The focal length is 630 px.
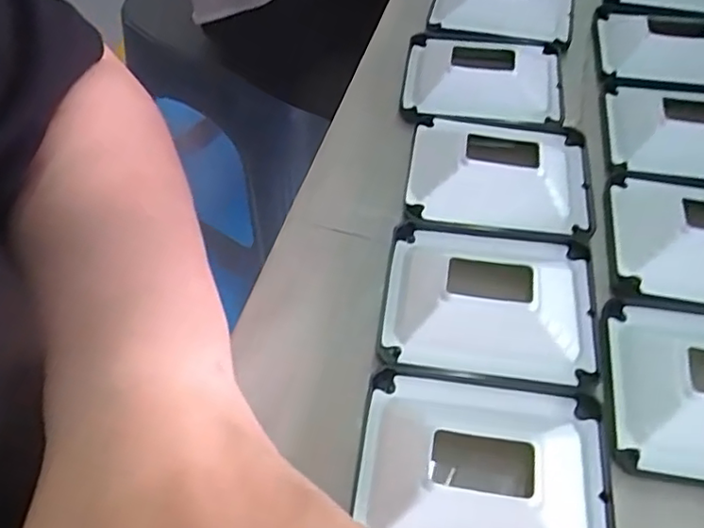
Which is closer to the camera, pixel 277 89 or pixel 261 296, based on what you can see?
pixel 261 296

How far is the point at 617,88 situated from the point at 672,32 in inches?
2.14

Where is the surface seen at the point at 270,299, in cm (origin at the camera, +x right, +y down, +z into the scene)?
(-3.4, 1.5, 26.1)

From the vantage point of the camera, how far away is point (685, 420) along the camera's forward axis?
206 millimetres

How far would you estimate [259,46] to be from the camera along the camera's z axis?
0.681 metres

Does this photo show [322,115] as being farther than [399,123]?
Yes

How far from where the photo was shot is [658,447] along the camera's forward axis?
206 mm

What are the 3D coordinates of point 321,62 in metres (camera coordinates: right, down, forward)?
(-0.031, -0.206, 0.645)

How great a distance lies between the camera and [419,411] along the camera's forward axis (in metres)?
0.219

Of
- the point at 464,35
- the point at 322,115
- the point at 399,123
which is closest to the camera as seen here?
the point at 399,123

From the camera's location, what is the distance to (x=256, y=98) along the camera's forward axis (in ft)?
2.531

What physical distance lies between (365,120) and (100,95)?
131 millimetres

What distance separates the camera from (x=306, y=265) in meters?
0.270

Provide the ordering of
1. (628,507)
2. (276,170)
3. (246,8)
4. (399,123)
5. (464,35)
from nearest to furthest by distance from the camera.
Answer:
1. (628,507)
2. (399,123)
3. (464,35)
4. (246,8)
5. (276,170)

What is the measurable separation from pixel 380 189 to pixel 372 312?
0.185 ft

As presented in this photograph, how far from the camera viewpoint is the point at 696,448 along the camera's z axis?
203mm

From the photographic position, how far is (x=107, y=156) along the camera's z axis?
0.731ft

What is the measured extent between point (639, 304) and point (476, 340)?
69 mm

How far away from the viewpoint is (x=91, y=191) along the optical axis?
0.210 m

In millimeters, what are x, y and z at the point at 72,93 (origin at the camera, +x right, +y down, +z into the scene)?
(-104, -64, 236)

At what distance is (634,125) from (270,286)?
193 millimetres

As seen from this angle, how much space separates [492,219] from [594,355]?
0.224 ft

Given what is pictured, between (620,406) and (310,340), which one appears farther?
(310,340)
